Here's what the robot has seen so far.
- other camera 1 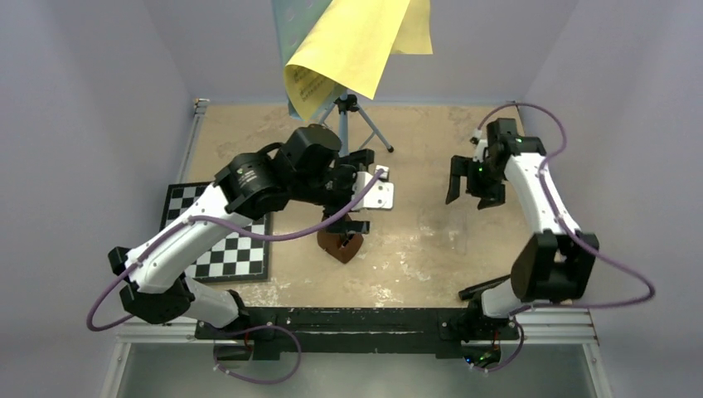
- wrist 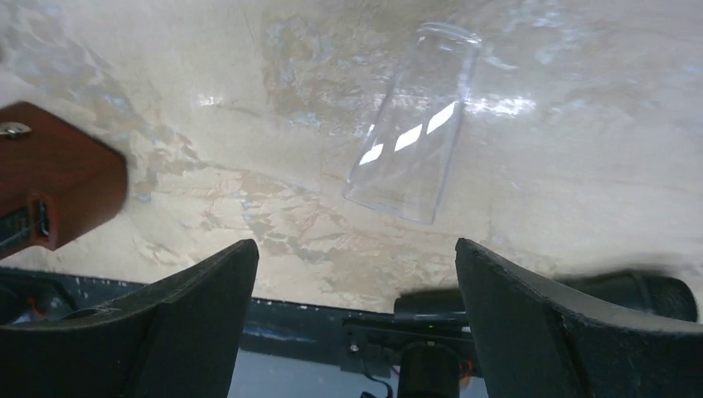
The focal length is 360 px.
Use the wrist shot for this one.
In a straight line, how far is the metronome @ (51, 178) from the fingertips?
28.6 centimetres

